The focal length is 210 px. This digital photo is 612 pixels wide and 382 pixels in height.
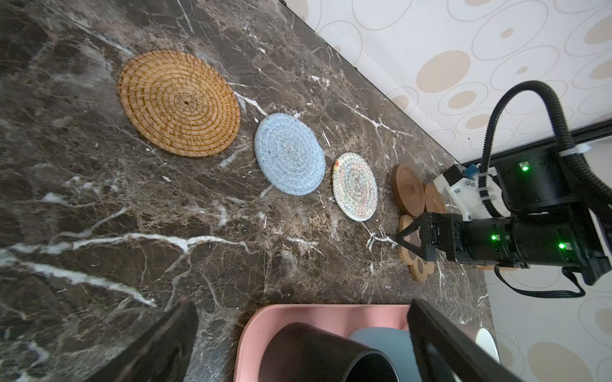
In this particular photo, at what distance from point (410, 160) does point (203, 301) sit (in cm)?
48.4

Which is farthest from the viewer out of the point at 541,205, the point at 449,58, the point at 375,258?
the point at 449,58

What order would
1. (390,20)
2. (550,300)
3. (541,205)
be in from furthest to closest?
1. (550,300)
2. (390,20)
3. (541,205)

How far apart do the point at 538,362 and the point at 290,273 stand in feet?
2.492

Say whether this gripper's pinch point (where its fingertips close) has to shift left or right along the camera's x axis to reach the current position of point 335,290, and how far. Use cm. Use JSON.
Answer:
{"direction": "right", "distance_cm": 4.3}

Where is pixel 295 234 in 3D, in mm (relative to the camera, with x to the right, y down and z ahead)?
(-10, 49, 261)

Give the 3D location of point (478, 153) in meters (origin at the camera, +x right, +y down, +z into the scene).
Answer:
(0.591, -0.121, 0.723)

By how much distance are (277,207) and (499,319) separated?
0.775m

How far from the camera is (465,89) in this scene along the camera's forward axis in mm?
520

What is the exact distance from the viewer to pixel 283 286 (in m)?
0.237

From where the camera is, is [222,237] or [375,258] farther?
[375,258]

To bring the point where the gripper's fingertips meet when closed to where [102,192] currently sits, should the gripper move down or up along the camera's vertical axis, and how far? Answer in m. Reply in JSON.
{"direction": "up", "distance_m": 0.050}

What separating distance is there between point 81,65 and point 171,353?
22.4 centimetres

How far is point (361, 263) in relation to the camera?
0.322 metres

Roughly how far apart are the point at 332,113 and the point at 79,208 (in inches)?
12.79

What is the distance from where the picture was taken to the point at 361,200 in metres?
0.343

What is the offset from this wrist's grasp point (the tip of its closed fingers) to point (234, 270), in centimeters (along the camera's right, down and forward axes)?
(-6.7, 2.2, 11.6)

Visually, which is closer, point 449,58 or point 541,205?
point 541,205

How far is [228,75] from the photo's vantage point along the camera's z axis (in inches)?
10.07

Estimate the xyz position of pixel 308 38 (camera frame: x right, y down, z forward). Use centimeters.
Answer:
(0.9, -24.7, 37.0)

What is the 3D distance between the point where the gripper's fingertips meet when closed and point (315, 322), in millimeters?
176

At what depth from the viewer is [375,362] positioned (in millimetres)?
174

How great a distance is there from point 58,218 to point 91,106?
8.5 centimetres

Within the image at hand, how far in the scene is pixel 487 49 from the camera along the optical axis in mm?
435

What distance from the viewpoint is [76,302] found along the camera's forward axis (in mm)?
144

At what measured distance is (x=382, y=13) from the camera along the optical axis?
1.288ft

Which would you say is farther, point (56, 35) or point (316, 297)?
point (316, 297)
